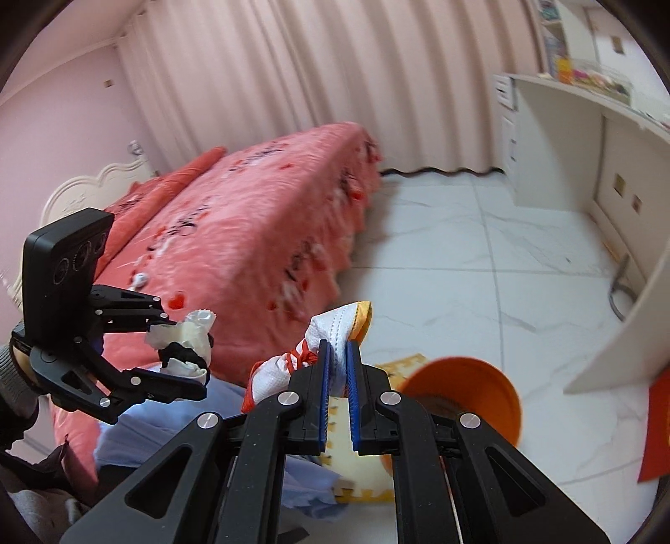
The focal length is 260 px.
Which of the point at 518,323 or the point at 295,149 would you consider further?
the point at 295,149

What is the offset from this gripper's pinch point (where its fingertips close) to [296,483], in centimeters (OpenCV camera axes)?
(-6.9, 31.7, 22.5)

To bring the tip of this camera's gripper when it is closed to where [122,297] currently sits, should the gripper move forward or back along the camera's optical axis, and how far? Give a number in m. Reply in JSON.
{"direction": "forward", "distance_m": 0.056}

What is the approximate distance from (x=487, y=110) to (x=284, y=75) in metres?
1.274

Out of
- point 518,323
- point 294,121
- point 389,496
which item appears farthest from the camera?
point 294,121

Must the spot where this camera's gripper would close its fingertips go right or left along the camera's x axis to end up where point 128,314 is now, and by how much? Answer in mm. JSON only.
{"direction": "left", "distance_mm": 175}

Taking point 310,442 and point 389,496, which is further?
point 389,496

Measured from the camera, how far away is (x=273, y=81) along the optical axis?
1.326 m

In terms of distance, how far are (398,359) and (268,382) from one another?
693mm

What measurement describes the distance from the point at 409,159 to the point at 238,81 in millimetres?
1385

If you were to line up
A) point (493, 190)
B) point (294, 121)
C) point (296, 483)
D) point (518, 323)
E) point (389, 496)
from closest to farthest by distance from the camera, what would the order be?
point (296, 483), point (389, 496), point (518, 323), point (493, 190), point (294, 121)

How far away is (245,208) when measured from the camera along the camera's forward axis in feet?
2.068

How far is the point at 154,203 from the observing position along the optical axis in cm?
113.6

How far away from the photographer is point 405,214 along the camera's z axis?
4.310 feet

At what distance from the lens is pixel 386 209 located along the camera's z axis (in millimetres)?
1398

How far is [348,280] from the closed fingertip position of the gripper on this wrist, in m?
0.954

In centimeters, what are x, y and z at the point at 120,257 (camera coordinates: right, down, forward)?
(-96.7, -11.8, 87.2)

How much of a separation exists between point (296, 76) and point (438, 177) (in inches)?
44.75

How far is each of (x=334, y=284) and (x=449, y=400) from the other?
0.539 meters

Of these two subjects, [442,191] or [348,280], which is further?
[442,191]

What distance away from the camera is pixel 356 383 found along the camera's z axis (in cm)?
9.1

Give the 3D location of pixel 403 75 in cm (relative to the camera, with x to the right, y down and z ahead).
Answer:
(41.0, -124.2, 112.4)

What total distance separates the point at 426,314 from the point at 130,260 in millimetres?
1121

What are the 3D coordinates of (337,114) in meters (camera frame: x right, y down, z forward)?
(0.021, -1.105, 1.427)

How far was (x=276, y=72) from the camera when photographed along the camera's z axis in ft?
4.140

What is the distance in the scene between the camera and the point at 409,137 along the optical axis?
1.444 meters

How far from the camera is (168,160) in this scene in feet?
6.684
